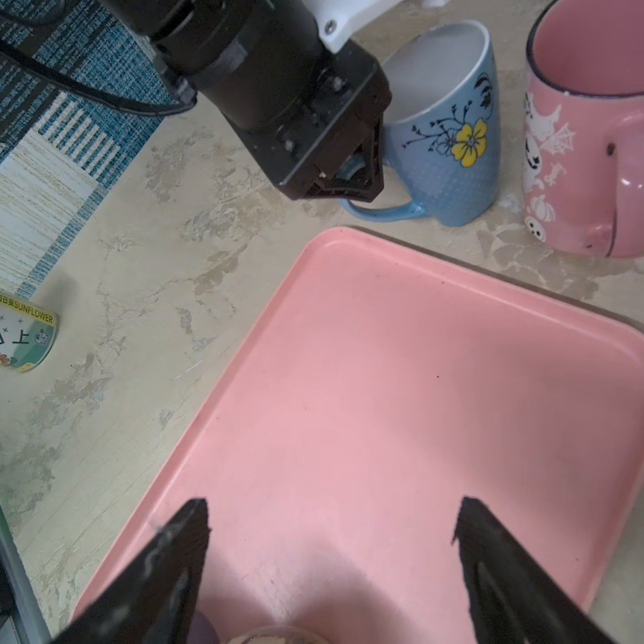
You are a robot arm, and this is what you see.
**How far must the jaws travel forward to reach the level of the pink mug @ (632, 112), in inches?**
4.1

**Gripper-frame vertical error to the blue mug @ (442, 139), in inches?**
up: 3.1

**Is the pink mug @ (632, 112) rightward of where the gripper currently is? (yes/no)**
yes

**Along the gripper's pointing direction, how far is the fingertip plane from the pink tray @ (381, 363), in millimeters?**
163

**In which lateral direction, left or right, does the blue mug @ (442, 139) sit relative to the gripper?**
right

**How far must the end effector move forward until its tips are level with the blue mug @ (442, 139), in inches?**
6.7

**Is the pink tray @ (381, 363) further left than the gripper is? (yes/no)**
no

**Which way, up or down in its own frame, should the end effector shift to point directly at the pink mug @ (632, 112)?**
up

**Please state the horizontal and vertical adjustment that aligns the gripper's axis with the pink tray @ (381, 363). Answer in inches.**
right: 1.5, then down: 2.4

